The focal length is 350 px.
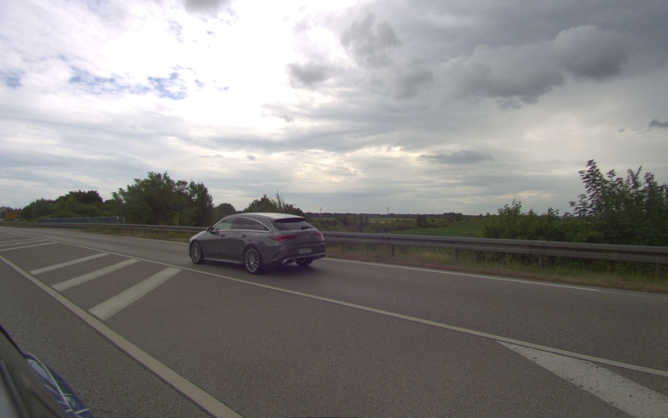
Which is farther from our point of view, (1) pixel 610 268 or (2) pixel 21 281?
(1) pixel 610 268

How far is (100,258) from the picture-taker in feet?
38.6

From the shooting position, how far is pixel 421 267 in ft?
28.8

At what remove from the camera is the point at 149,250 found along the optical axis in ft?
48.1

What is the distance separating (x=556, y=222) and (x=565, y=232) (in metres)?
0.87

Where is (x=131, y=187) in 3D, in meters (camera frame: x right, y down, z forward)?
(-17.49, -1.72, 30.78)

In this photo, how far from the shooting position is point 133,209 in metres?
28.1

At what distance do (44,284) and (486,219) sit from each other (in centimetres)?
1102

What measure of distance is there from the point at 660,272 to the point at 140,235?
25.9m

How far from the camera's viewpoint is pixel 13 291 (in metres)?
6.80

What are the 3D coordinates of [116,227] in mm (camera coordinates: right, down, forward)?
(-16606, 1510, 27196)

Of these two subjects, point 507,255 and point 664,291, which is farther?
point 507,255

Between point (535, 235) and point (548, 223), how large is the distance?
1.70ft

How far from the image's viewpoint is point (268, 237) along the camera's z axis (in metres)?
7.77

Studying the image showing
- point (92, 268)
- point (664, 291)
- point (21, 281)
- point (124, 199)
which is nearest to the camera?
point (664, 291)

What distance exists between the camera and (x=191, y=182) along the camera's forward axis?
1328 inches

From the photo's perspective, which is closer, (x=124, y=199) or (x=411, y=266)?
(x=411, y=266)

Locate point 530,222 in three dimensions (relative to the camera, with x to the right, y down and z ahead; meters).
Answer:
(5.56, 0.38, 9.58)

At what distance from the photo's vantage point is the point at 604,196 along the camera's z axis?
28.7ft

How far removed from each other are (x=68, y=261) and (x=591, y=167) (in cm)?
1605

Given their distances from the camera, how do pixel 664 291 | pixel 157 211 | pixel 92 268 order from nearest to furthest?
pixel 664 291, pixel 92 268, pixel 157 211

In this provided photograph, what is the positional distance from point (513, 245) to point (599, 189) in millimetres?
3519

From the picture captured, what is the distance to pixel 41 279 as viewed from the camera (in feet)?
26.5
